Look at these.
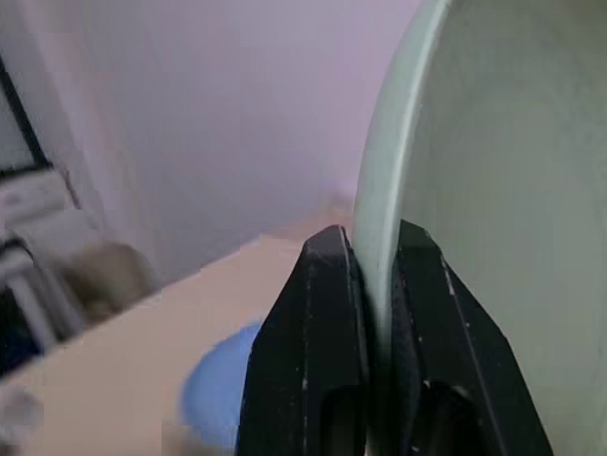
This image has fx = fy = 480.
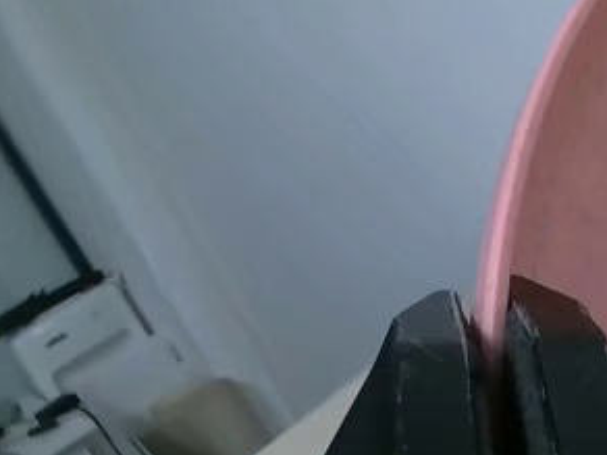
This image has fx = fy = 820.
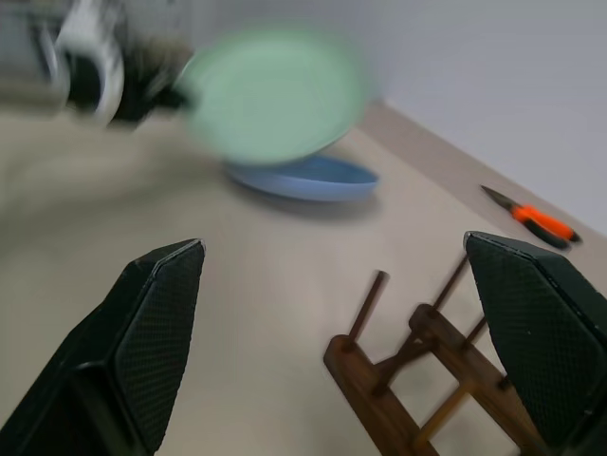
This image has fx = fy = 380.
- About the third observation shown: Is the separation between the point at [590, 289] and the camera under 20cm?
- yes
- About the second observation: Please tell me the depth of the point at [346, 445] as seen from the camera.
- approx. 6.9cm
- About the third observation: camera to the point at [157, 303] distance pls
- approx. 7.0cm
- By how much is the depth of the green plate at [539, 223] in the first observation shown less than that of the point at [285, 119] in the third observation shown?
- 26.7cm
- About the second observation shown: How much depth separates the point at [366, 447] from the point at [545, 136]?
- approx. 3.7cm
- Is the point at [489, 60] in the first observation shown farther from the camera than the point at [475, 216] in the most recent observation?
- no
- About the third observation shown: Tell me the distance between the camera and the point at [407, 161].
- approx. 61.8cm
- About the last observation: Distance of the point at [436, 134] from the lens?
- approx. 77.1cm
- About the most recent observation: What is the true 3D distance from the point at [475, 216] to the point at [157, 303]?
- approx. 52.0cm
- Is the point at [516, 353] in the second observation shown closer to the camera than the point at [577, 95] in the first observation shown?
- yes
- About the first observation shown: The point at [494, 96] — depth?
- approx. 13.1cm
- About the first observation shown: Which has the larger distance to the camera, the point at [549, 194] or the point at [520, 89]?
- the point at [549, 194]
